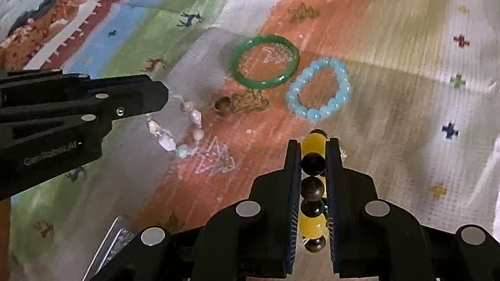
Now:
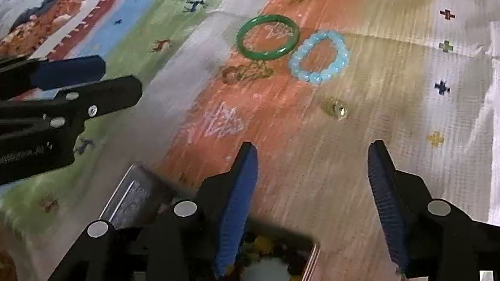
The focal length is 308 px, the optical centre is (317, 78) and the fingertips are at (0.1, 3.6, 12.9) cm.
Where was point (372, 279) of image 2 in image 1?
out of view
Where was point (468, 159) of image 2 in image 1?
[470, 213]
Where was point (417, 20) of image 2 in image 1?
[428, 47]
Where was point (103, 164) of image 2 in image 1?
[94, 198]
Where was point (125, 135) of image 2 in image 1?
[115, 168]
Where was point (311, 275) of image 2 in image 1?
out of view
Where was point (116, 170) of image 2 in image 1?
[107, 206]
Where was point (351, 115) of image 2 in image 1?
[349, 159]
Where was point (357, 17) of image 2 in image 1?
[362, 41]
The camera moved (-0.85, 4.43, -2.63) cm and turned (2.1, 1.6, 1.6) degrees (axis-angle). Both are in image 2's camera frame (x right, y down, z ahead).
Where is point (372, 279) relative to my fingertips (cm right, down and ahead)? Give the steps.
In image 1: out of view, so can't triangulate
Depth ≈ 18.0 cm
Right of the camera ≈ 3.8 cm
Down from the camera ≈ 14.2 cm
From the fingertips = (right, down, depth) - fingertips = (3.8, 14.2, 18.0) - (0.1, 3.6, 12.9) = (3.7, 10.6, 5.1) cm
Between the fingers? no
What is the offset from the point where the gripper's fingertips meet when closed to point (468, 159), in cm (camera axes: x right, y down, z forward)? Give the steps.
In image 1: (470, 213)
Lens distortion: too large to triangulate
Depth ≈ 23.3 cm
Right of the camera ≈ 12.8 cm
Down from the camera ≈ 6.9 cm
From the fingertips = (right, down, depth) - fingertips = (12.8, 6.9, 23.3) - (0.1, 3.6, 12.9) = (12.7, 3.3, 10.4) cm
Between the fingers? no
